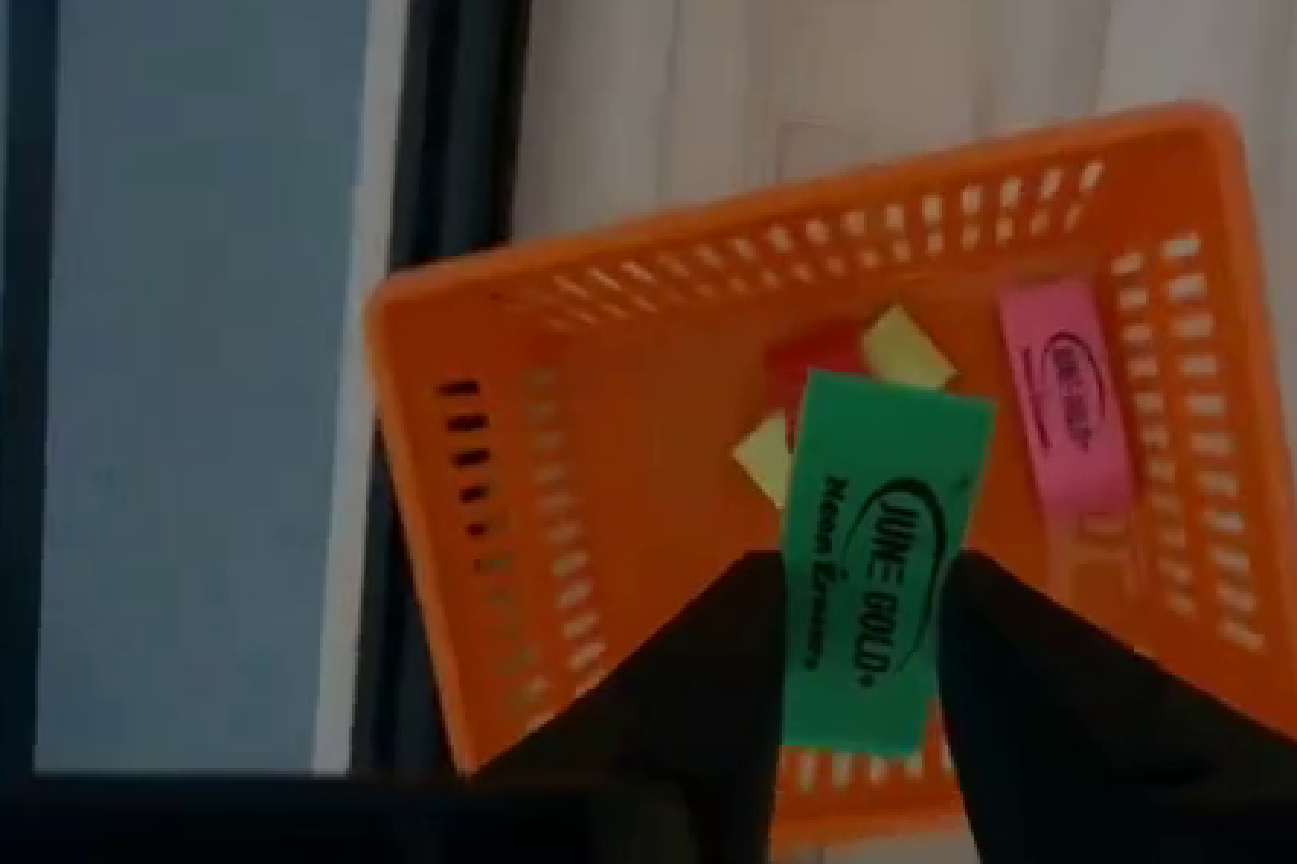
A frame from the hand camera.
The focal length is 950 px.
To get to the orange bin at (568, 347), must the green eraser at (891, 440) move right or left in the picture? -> left
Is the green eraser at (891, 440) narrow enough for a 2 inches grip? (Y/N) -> Y
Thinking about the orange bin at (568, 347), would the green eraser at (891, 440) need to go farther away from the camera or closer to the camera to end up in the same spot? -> farther
